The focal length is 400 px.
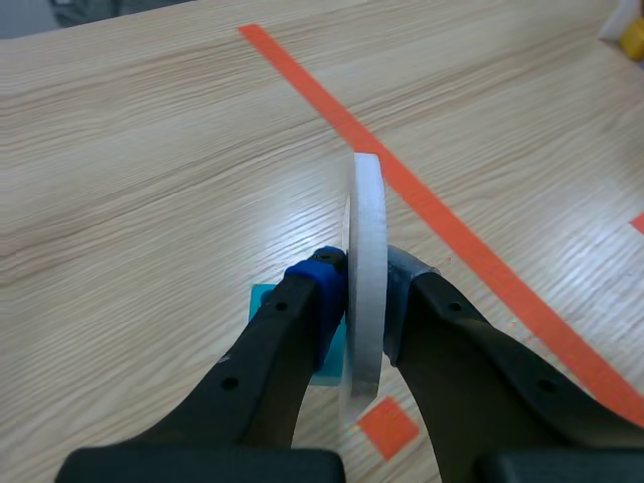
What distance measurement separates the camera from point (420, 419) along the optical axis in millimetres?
176

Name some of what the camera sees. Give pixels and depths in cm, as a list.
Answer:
- table (152, 151): 25.7 cm
- white card (369, 215): 11.9 cm

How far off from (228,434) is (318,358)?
0.066 m

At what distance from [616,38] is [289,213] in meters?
0.392

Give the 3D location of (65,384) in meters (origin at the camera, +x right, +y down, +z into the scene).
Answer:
(-0.115, 0.060, 0.173)

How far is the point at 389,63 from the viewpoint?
1.103 ft

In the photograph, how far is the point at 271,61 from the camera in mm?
323

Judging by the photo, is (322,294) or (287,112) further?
(287,112)

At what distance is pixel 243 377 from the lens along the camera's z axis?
3.32 inches

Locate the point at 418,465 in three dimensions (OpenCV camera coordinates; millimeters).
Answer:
(39, 91, 165)

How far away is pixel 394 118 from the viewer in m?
0.295

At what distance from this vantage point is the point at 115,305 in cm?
19.6

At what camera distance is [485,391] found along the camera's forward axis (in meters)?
0.088

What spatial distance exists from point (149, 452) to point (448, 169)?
252 mm

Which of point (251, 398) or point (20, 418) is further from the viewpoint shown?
point (20, 418)

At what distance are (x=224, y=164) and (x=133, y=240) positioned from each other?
0.075 metres

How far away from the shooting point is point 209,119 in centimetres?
27.8

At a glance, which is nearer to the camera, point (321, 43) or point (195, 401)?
point (195, 401)
